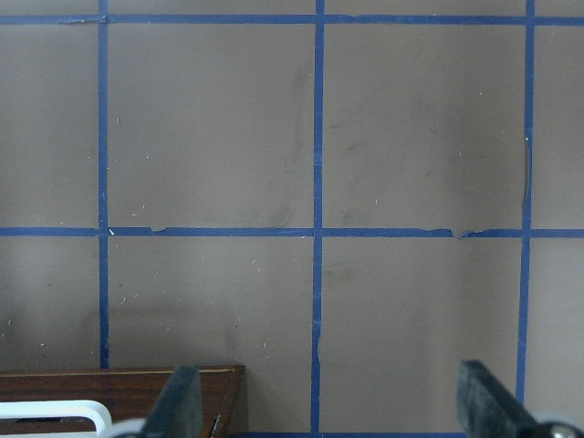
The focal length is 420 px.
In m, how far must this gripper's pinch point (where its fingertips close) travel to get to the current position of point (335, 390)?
0.36

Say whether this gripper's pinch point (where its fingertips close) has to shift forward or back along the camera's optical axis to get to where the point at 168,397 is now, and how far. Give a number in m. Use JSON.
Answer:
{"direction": "back", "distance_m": 0.038}

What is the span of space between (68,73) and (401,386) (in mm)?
520

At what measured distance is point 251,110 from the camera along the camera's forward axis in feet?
1.56

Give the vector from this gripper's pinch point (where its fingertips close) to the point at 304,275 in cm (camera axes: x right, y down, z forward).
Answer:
(0.1, 0.5, 32.5)

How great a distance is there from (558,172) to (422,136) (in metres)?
0.16

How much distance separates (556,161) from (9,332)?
0.66 meters

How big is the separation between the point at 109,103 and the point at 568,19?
525 millimetres

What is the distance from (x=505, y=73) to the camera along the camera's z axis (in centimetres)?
47.5

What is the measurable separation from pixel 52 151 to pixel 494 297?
530mm

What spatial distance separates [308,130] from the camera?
0.48 metres

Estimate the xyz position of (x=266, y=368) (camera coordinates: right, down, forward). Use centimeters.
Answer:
(-3.0, 17.1, 49.0)

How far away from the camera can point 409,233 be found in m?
0.48

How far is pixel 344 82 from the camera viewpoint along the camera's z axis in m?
0.47

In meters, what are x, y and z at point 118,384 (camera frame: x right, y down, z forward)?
(-0.188, 0.176, 0.454)

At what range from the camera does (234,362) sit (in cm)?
48.9

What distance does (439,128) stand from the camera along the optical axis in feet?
1.57

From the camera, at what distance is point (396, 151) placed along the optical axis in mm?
479

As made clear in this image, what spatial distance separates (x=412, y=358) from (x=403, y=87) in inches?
12.19

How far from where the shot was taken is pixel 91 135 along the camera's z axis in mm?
477

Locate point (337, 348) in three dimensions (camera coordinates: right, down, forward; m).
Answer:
(0.051, 0.147, 0.489)

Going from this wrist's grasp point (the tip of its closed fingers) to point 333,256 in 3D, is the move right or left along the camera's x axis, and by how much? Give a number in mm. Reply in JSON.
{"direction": "right", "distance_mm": 34}
